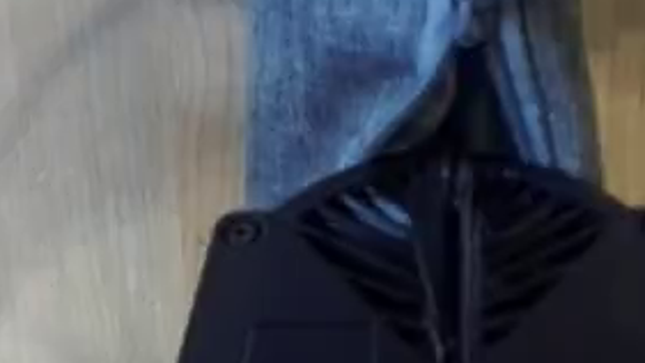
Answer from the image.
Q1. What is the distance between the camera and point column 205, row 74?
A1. Roughly 10.6 inches from the viewpoint.

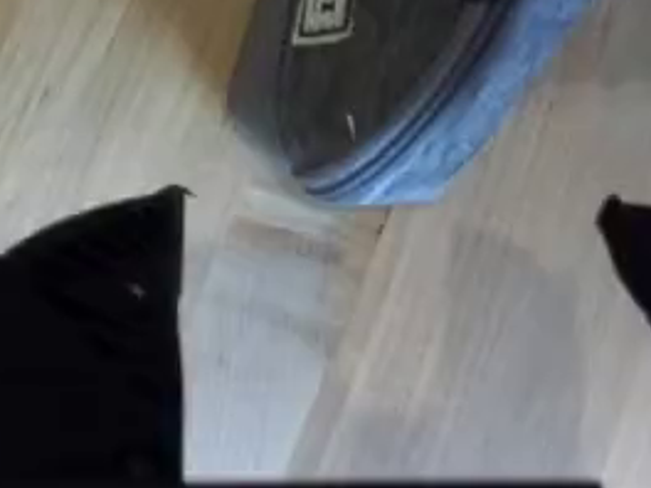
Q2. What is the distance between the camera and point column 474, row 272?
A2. Roughly 12.0 inches from the viewpoint.

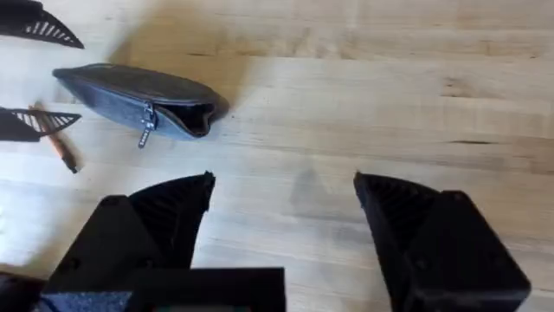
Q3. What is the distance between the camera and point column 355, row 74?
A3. Roughly 17.5 inches from the viewpoint.

